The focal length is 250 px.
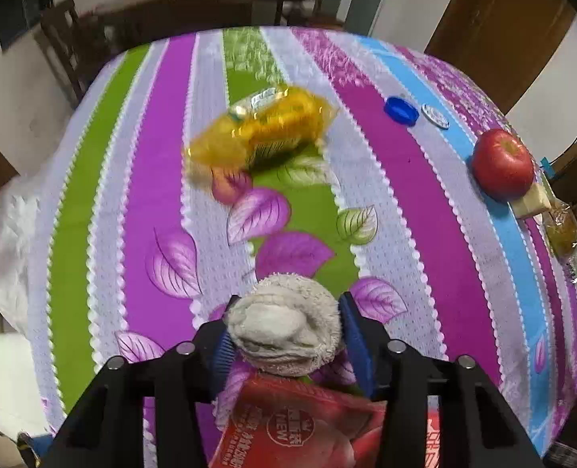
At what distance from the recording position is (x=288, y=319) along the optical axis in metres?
0.09

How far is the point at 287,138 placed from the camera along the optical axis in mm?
161

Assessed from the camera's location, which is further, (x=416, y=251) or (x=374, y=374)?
(x=416, y=251)

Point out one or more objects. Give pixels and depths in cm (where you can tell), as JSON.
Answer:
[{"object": "clear yellowish packet", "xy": [562, 232]}, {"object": "red snack wrapper", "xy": [302, 429], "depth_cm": 7.7}, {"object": "striped tablecloth", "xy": [162, 186], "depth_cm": 15.7}, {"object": "pale block", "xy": [532, 202]}, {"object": "yellow wrapper", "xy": [264, 128], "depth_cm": 14.6}, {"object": "clear lid", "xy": [434, 116]}]

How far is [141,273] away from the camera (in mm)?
131

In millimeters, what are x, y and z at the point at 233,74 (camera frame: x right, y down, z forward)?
(-61, -178, 225)

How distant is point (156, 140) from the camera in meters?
0.17

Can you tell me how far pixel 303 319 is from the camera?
0.10 metres

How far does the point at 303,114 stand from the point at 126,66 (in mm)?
301

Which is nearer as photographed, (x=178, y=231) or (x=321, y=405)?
(x=321, y=405)

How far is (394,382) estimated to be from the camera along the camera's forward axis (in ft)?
0.20

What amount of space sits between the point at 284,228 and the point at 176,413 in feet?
0.40

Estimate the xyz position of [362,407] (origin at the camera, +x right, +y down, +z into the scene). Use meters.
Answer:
(0.032, 0.075, 0.083)

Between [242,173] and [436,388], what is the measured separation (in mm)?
166

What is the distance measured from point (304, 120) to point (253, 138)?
42 millimetres

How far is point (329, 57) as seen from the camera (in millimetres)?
271

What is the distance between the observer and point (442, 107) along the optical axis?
26.7cm

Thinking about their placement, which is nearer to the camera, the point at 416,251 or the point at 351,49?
the point at 416,251
